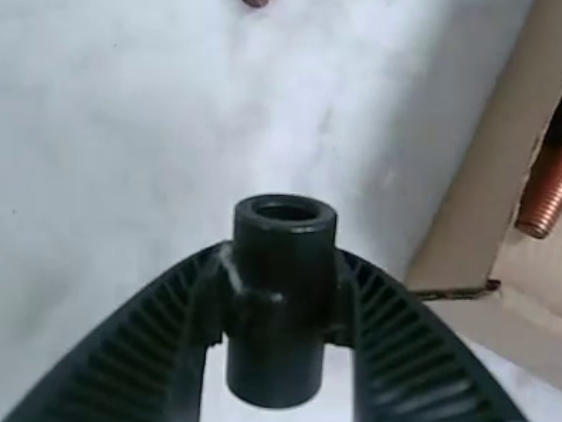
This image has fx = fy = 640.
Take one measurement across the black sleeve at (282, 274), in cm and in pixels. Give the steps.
Real span ≈ 4.1 cm
Edges: (280, 195), (287, 406)
Span in the image = sqrt((287 - 280)^2 + (406 - 195)^2) = 211 px
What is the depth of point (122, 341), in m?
0.099
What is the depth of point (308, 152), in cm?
17.9
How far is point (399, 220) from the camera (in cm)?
17.9
